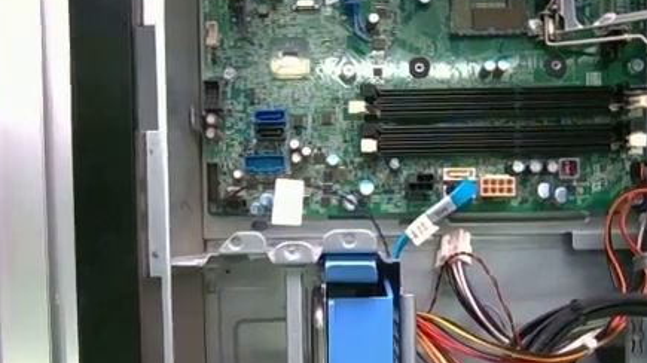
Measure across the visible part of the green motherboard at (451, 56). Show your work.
Physical size ~ 24.4 cm
Endpoints: (204, 56), (644, 56)
Size in pixels = 644 - 204 = 440 px
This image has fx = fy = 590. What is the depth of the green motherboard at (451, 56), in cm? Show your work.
Depth = focal length * physical size / size in pixels = 590 * 24.4 / 440 = 32.7 cm
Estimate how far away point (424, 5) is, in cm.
32.4
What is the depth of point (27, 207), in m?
0.352
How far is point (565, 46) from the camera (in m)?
0.323
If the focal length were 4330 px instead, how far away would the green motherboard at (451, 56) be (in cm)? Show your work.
Depth = focal length * physical size / size in pixels = 4330 * 24.4 / 440 = 240.1 cm
